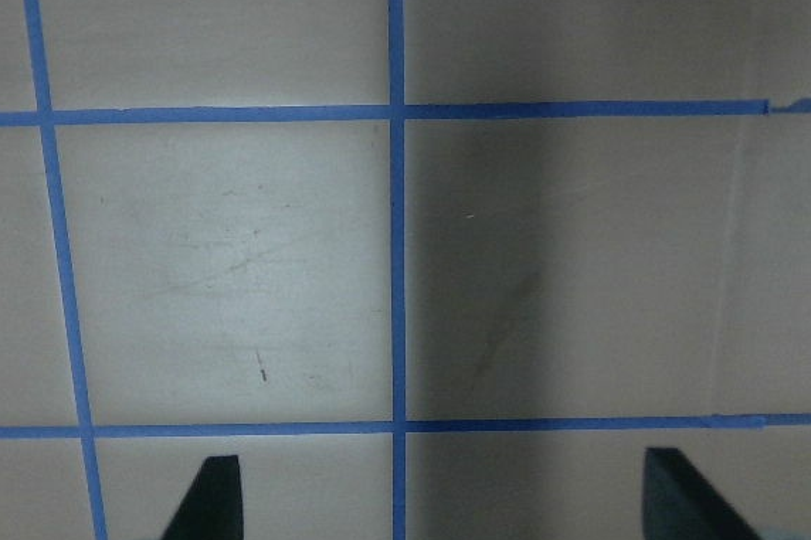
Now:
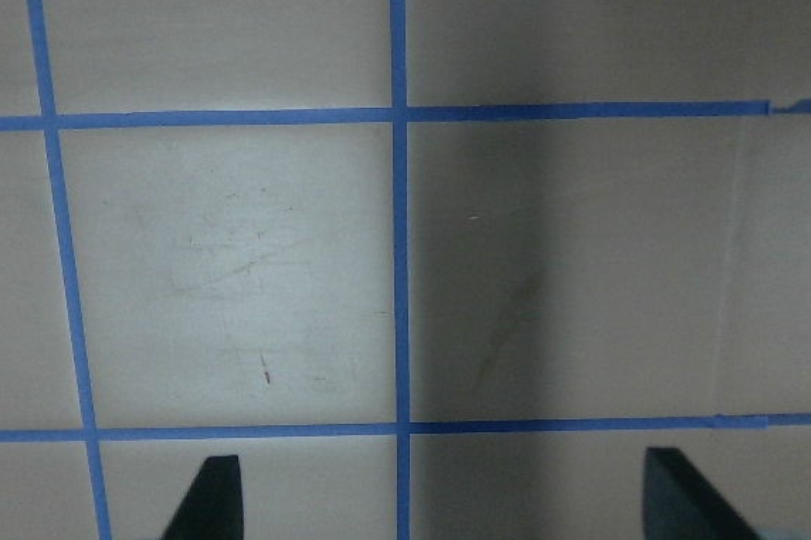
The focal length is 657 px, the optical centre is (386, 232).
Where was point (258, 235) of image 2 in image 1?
[255, 233]
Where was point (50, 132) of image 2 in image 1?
[46, 128]
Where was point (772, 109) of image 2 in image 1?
[770, 108]
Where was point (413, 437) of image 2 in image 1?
[409, 435]
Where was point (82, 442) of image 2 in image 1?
[78, 440]
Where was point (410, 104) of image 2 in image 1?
[407, 101]
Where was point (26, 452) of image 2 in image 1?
[21, 450]
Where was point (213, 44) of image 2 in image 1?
[210, 40]
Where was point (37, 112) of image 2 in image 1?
[33, 108]
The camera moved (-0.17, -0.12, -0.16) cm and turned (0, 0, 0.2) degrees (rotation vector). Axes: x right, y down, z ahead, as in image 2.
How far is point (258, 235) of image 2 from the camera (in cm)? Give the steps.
Match in image 1: (255, 233)
Lens distortion: small
Without the rotation = (255, 233) rotated by (0, 0, -0.2) degrees = (255, 233)
Disparity in x = 255 - 258 = -3 px, too small to triangulate
Estimated depth ≈ 47.2 cm
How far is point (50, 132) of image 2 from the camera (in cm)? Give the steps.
Match in image 1: (46, 128)
Lens distortion: small
Without the rotation = (46, 128) rotated by (0, 0, -0.2) degrees = (46, 129)
Disparity in x = 46 - 50 = -4 px, too small to triangulate
Estimated depth ≈ 45.3 cm
